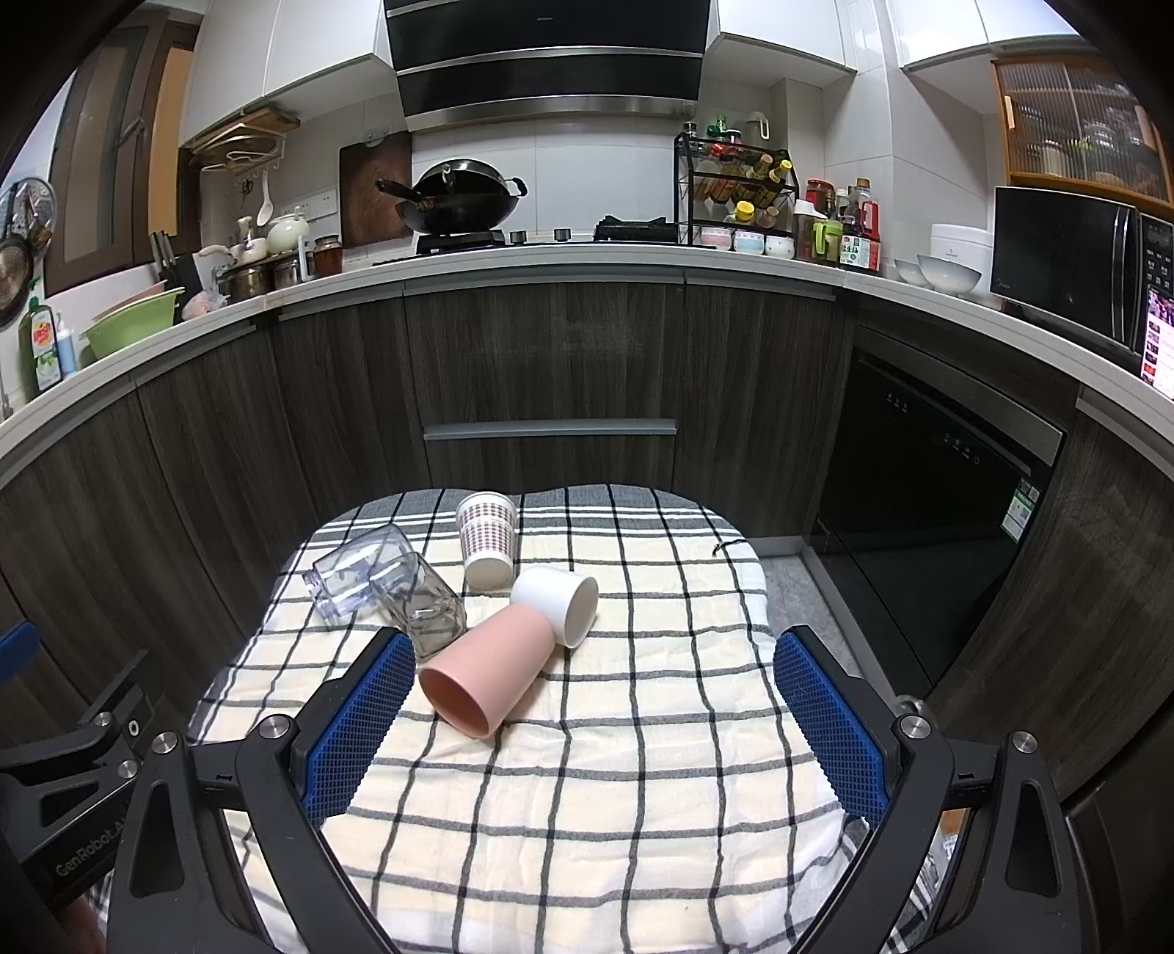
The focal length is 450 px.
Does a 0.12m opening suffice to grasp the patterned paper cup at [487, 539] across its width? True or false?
true
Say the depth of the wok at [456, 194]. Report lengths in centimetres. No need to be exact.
84cm
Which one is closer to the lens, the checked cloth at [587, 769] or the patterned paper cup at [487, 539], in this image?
the checked cloth
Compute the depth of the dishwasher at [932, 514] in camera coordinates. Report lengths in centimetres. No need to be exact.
64cm
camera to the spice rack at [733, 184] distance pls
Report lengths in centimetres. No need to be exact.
105cm
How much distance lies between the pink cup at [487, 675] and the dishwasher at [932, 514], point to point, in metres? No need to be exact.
0.76m
